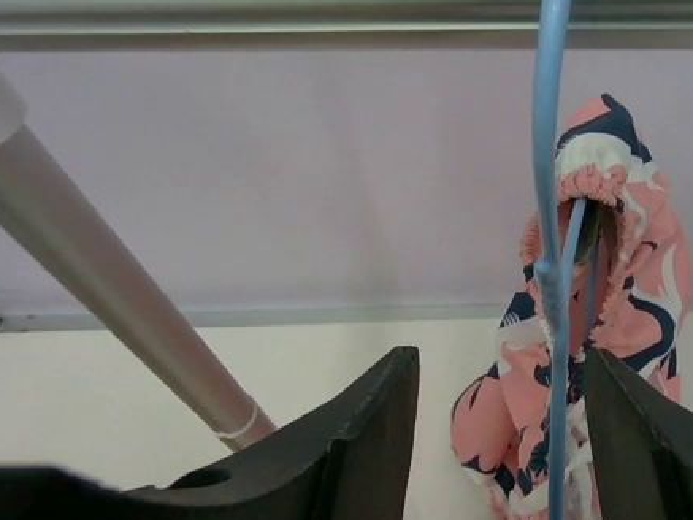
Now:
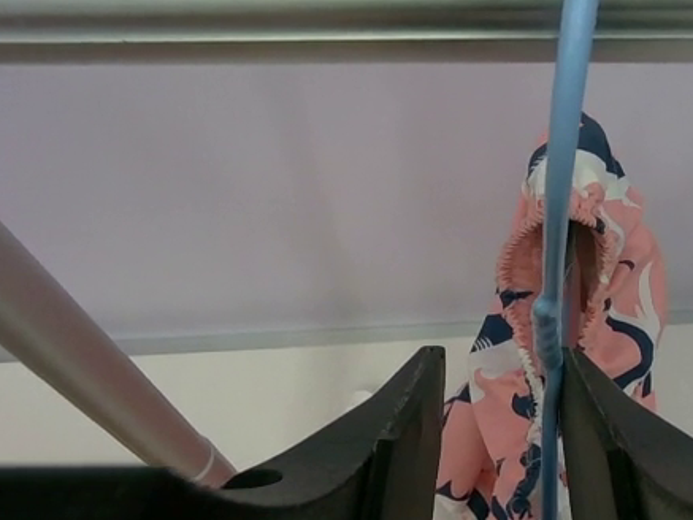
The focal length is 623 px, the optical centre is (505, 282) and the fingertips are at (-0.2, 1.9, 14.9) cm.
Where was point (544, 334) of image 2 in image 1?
[547, 293]
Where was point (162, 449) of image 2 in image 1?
[216, 407]
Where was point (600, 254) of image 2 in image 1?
[620, 233]
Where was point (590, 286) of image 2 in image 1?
[613, 264]
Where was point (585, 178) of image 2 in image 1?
[609, 160]
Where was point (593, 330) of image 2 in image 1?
[614, 306]
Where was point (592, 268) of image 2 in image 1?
[615, 247]
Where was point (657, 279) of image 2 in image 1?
[681, 261]
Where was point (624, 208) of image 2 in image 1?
[648, 191]
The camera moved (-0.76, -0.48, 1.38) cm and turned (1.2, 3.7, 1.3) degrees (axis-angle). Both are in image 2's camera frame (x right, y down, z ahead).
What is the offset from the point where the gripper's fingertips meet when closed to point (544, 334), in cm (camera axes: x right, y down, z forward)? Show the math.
Same point in image 1: (547, 293)
Lens distortion: small
Without the rotation = (547, 293) rotated by (-1.2, -3.7, -1.3) degrees = (507, 306)
Disparity in x = 507 − 544 = -37 px
Pixels from centre = 507 − 505 = 2 px
Depth = (focal length × move right − pixels from centre × move ahead) ÷ disparity = (623 × (-0.76) − 2 × 1.38) ÷ (-37) = (-473.48 − 2.76) ÷ (-37) = -476.24 ÷ (-37) = 12.9 cm
Right of the camera = (x − centre x) × depth ÷ focal length = (544 − 505) × 12.9 ÷ 623 = 0.8 cm
Down from the camera = (y − centre y) × depth ÷ focal length = (334 − 282) × 12.9 ÷ 623 = 1.1 cm
From the fingertips = (right, down, depth) − fingertips = (0.8, 1.1, 12.9) − (-0.2, 1.9, 14.9) = (1.0, -0.8, -2.0) cm
Would the fingertips close on that exact spot? no
